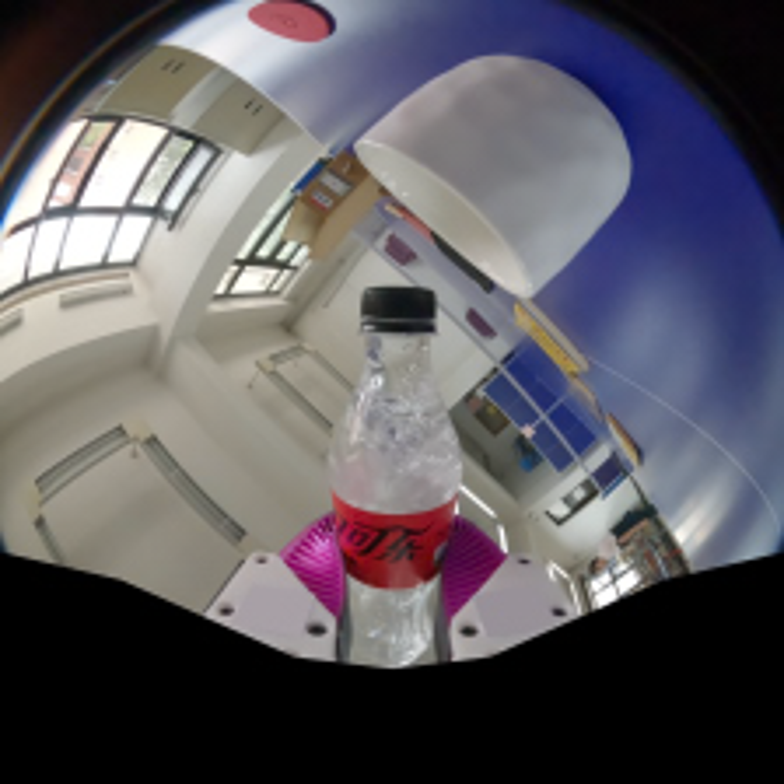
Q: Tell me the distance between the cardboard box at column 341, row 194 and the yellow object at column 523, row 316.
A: 45.9 centimetres
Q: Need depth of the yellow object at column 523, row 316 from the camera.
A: 59.6 centimetres
